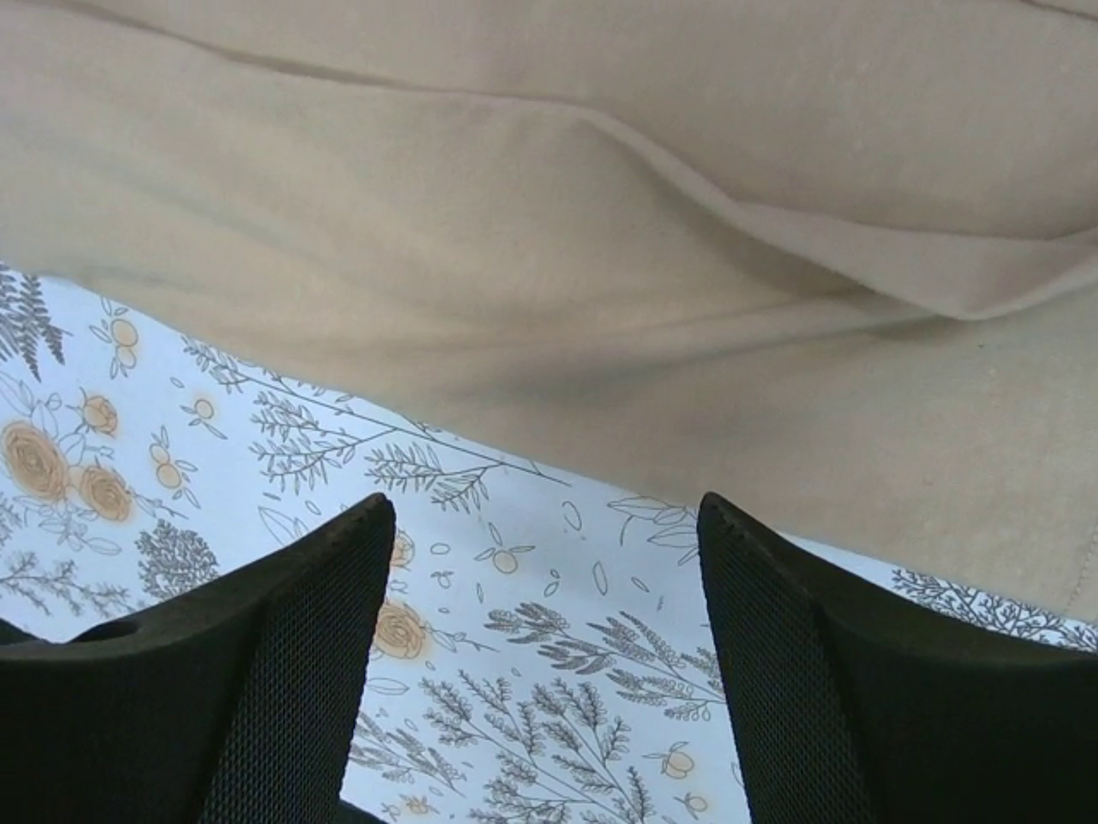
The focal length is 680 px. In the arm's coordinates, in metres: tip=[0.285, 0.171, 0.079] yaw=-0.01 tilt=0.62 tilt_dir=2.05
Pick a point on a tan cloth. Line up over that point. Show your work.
Tan cloth: at (585, 232)
Where the gripper would land: (613, 416)
Gap right in the image ≈ -0.009 m
Gap up in the image ≈ 0.054 m
Image right, in the arm's axes = (cos(yaw), sin(yaw)) = (cos(-0.01), sin(-0.01)) = (1.000, -0.010)
Image up, in the arm's axes = (-sin(yaw), cos(yaw)) = (0.010, 1.000)
Move = gap right × image right + gap up × image up = -0.009 × (1.000, -0.010) + 0.054 × (0.010, 1.000) = (-0.008, 0.054) m
Goal = tip + move = (0.285, 0.171) + (-0.008, 0.054) = (0.277, 0.225) m
Length of the move = √((-0.008)² + 0.054²) = 0.055 m
Already lined up (within 0.02 m)? 0.055 ≥ 0.02, so no
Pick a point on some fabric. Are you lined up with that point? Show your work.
Fabric: at (542, 618)
Where the gripper would land: (613, 416)
Gap right in the image ≈ -0.024 m
Gap up in the image ≈ -0.081 m
Image right, in the arm's axes = (cos(yaw), sin(yaw)) = (cos(-0.01), sin(-0.01)) = (1.000, -0.010)
Image up, in the arm's axes = (-sin(yaw), cos(yaw)) = (0.010, 1.000)
Move = gap right × image right + gap up × image up = -0.024 × (1.000, -0.010) + (-0.081) × (0.010, 1.000) = (-0.025, -0.081) m
Goal = tip + move = (0.285, 0.171) + (-0.025, -0.081) = (0.260, 0.090) m
Length of the move = √((-0.025)² + (-0.081)²) = 0.085 m
Lined up (within 0.02 m)? 0.085 ≥ 0.02, so no
